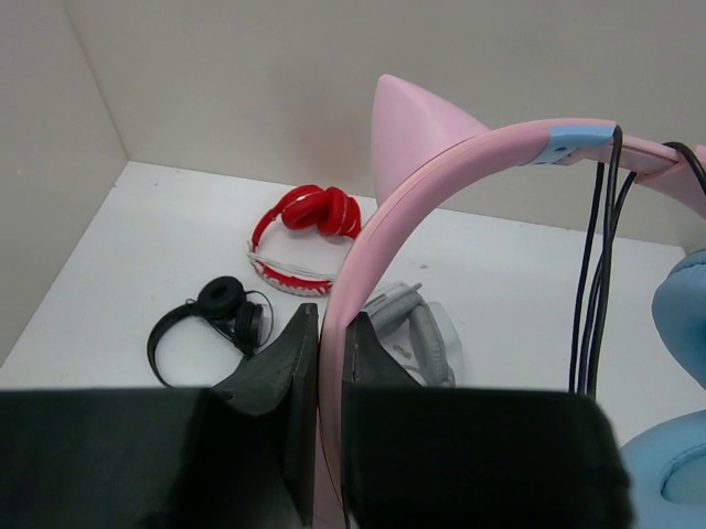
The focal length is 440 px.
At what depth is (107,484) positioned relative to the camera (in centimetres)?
3.0

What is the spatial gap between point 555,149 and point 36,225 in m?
0.686

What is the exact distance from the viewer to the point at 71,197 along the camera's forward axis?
0.666 metres

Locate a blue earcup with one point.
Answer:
[678, 310]

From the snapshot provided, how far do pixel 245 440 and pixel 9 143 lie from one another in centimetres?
66.7

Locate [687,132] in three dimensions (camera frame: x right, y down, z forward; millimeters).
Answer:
(499, -202, 639)

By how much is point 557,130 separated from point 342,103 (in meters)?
0.576

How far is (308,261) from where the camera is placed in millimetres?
727

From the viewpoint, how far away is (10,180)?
1.779 feet

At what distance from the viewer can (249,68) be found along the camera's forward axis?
0.643 metres

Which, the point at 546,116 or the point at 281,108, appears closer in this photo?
the point at 546,116

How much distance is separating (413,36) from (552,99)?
223 mm

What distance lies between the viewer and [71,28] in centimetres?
61.7

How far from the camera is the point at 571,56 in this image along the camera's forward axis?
56.9 cm

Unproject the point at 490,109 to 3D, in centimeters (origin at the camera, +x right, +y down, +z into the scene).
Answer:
(20.6, -23.8, 64.7)

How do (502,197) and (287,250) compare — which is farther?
(502,197)

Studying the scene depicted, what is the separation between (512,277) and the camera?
756 millimetres

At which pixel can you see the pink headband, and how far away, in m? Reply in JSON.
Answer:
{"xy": [441, 165], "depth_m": 0.130}

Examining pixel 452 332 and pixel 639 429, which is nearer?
pixel 452 332
